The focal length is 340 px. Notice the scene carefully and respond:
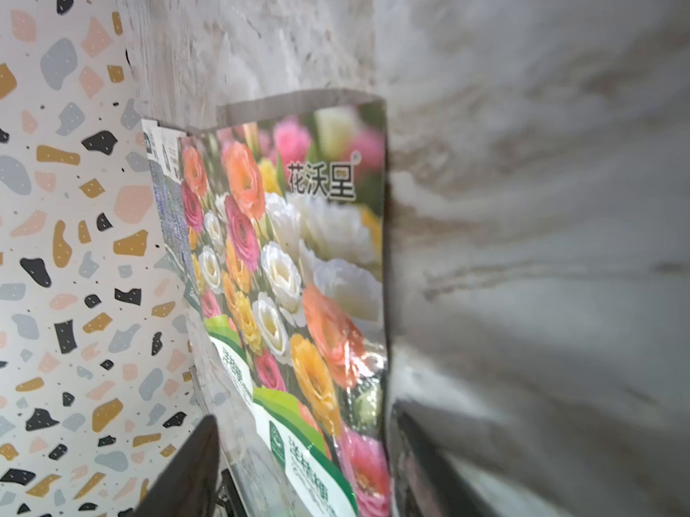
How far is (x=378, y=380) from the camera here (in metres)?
0.098

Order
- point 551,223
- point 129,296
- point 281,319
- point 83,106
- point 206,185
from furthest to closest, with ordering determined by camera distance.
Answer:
point 129,296 → point 83,106 → point 206,185 → point 281,319 → point 551,223

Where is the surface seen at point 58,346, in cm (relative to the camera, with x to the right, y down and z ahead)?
(-45.3, 13.0, 48.6)

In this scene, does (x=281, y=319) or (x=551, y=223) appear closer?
(x=551, y=223)

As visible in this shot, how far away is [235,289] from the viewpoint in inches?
7.35

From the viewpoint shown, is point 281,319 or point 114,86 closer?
point 281,319

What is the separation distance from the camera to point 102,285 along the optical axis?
498mm

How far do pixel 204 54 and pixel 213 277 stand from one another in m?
0.130

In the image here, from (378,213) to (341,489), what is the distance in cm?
11.1

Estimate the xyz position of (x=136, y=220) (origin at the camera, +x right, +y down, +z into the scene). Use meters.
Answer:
(-0.335, -0.056, 0.498)

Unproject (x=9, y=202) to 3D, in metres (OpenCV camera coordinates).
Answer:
(-0.456, -0.070, 0.400)

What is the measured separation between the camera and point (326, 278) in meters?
0.103

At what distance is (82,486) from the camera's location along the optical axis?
571mm

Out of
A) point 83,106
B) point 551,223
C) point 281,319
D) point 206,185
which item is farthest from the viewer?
point 83,106

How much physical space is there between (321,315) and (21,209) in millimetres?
536

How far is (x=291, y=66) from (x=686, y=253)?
3.76 inches

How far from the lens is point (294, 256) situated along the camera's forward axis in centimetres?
11.7

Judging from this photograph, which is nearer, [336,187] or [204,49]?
[336,187]

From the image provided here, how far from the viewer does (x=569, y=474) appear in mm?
62

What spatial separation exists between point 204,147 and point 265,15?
0.083m

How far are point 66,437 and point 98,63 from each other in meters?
0.565

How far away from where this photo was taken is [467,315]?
0.071 meters

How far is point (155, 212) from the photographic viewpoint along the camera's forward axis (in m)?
0.512
